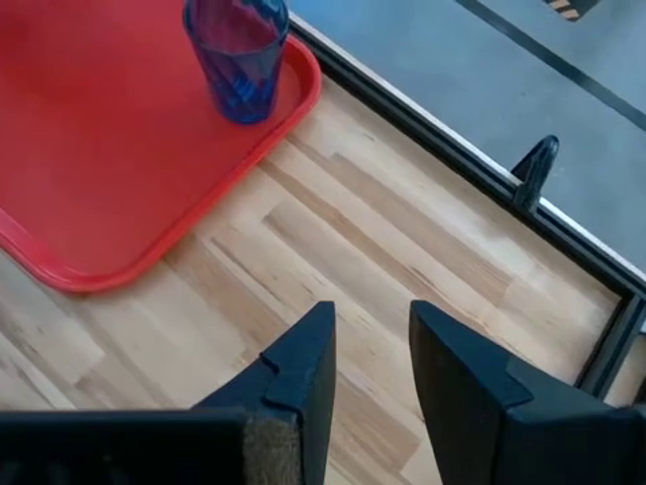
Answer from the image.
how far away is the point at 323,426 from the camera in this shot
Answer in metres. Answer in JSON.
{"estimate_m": 0.077}
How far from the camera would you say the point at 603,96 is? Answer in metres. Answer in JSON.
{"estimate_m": 1.658}
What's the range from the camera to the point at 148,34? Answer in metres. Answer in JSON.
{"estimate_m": 0.502}
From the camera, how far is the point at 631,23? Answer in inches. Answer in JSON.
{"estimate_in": 71.5}
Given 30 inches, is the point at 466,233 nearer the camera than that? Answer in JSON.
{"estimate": true}
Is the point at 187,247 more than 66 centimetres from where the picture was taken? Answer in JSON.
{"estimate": false}
